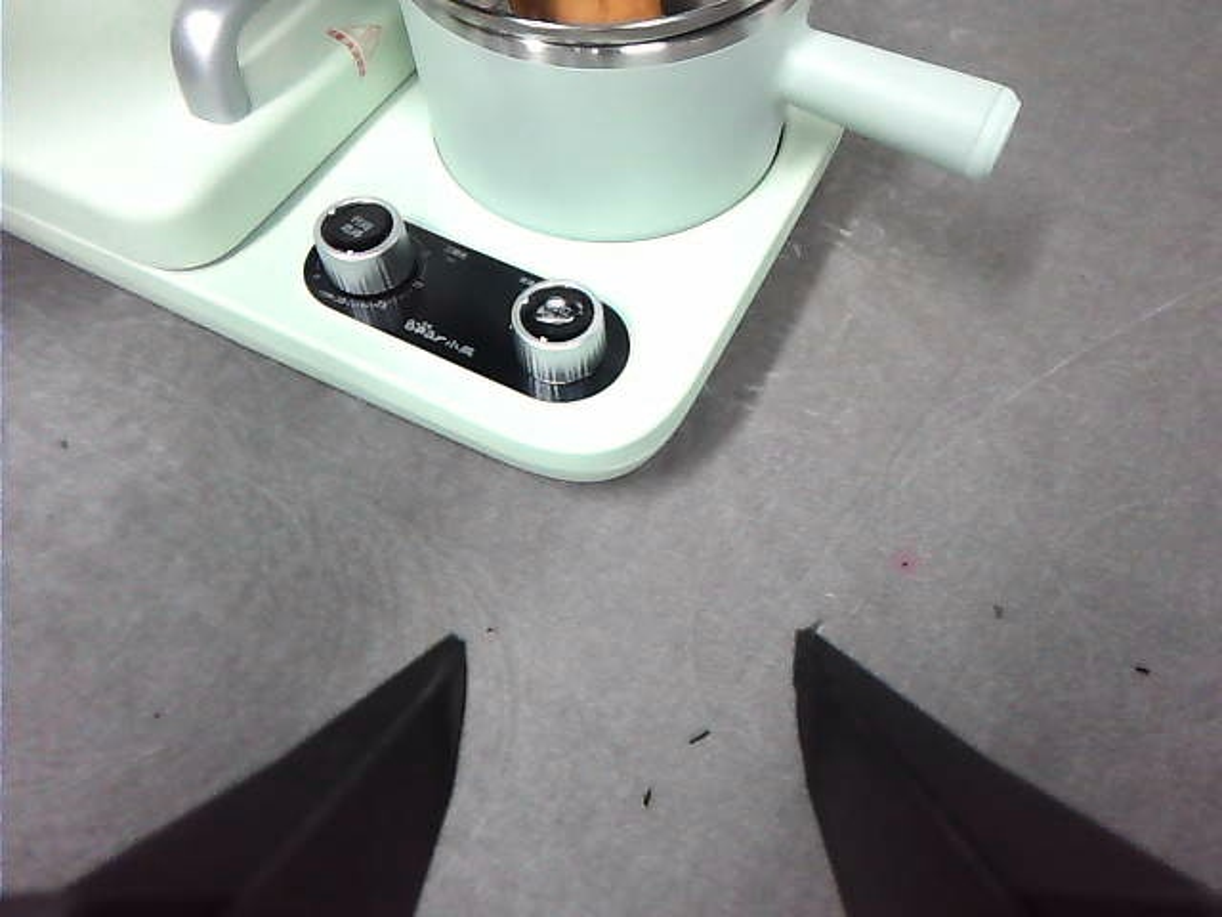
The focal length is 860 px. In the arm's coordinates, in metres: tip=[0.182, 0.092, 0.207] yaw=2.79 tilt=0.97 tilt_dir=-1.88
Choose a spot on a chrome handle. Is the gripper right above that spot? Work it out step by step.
Chrome handle: at (205, 33)
Spot straight below the gripper: (654, 877)
Offset right in the image ≈ -0.156 m
Offset up in the image ≈ 0.254 m
Image right, in the arm's axes = (cos(yaw), sin(yaw)) = (cos(2.79), sin(2.79)) = (-0.939, 0.344)
Image up, in the arm's axes = (-sin(yaw), cos(yaw)) = (-0.344, -0.939)
Move = offset right * image right + offset up * image up = -0.156 * (-0.939, 0.344) + 0.254 * (-0.344, -0.939) = (0.059, -0.292) m
Target = tip + move = (0.182, 0.092) + (0.059, -0.292) = (0.241, -0.200) m
Length of the move = sqrt(0.059^2 + (-0.292)^2) = 0.298 m
Lined up (within 0.02 m)? 0.298 >= 0.02, so no
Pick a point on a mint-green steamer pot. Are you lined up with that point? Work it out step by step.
Mint-green steamer pot: at (604, 132)
Spot straight below the gripper: (654, 877)
Offset right in the image ≈ -0.014 m
Offset up in the image ≈ 0.218 m
Image right, in the arm's axes = (cos(yaw), sin(yaw)) = (cos(2.79), sin(2.79)) = (-0.939, 0.344)
Image up, in the arm's axes = (-sin(yaw), cos(yaw)) = (-0.344, -0.939)
Move = offset right * image right + offset up * image up = -0.014 * (-0.939, 0.344) + 0.218 * (-0.344, -0.939) = (-0.062, -0.210) m
Target = tip + move = (0.182, 0.092) + (-0.062, -0.210) = (0.120, -0.118) m
Length of the move = sqrt((-0.062)^2 + (-0.210)^2) = 0.219 m
Lined up (within 0.02 m)? 0.219 >= 0.02, so no
